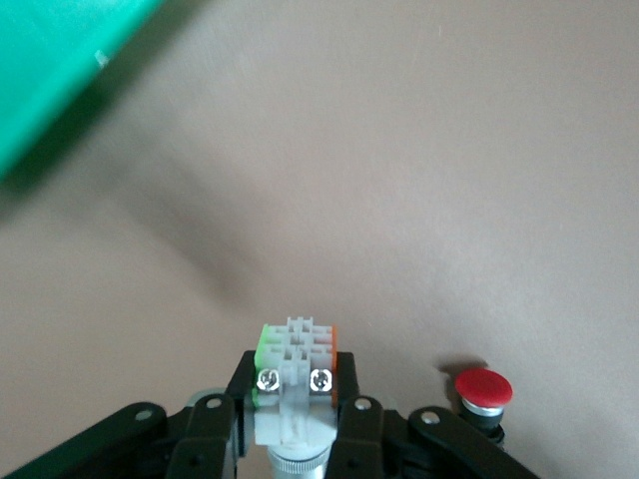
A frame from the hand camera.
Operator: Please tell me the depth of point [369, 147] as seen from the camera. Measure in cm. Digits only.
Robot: 25.1
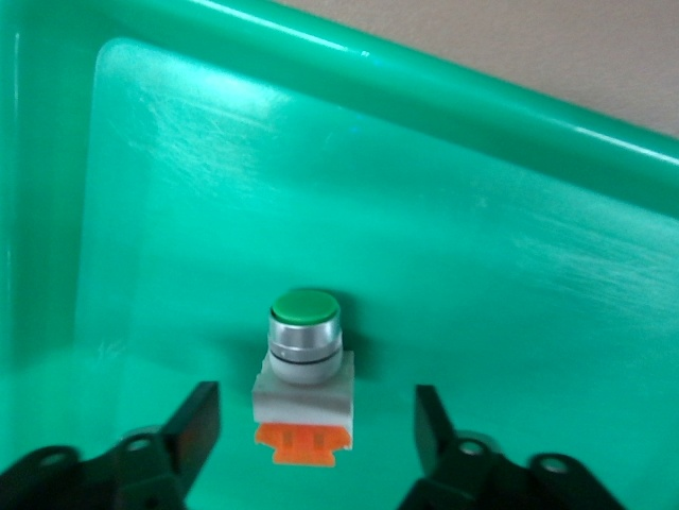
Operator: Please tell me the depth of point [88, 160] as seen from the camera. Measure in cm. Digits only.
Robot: 15.1
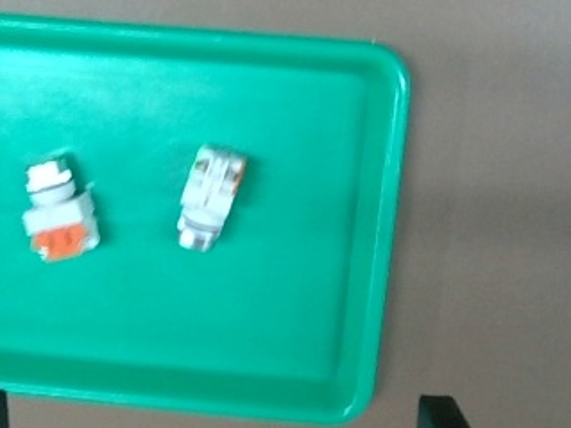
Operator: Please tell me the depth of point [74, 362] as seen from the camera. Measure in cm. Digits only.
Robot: 48.7
